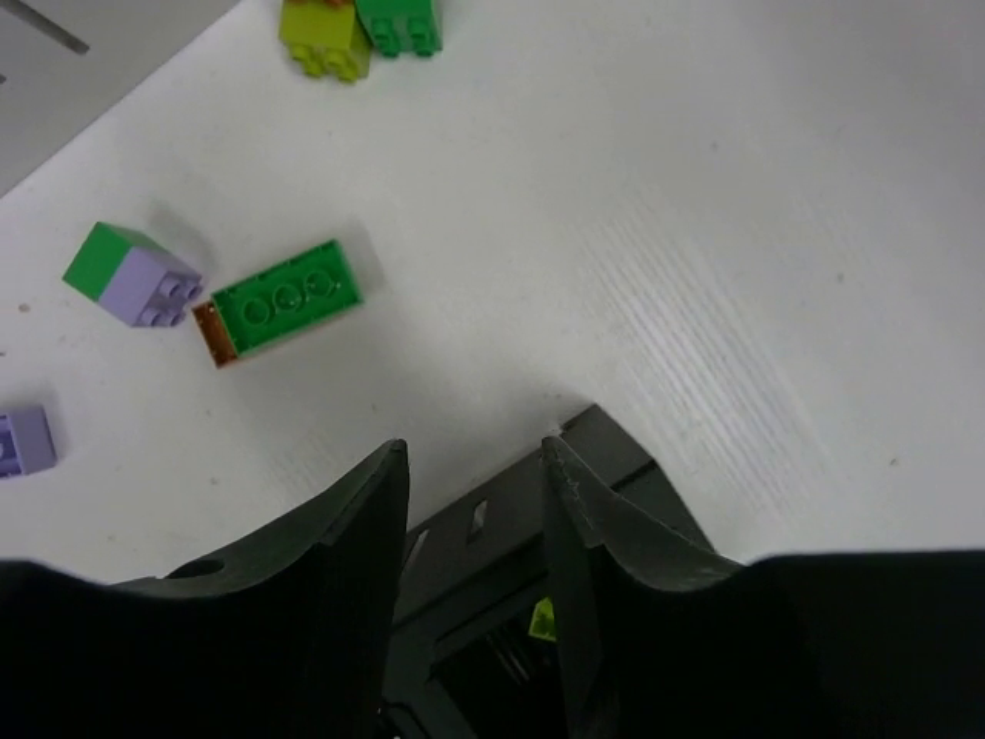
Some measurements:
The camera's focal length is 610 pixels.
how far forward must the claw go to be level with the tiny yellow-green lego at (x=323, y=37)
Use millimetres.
193 millimetres
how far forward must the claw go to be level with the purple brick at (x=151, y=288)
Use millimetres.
121 millimetres
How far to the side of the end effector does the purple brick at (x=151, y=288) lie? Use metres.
0.147 metres left
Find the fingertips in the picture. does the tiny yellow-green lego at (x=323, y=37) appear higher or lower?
higher
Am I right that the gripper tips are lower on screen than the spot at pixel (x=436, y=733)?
no
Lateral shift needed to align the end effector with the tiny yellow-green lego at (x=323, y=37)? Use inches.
2.6 inches left
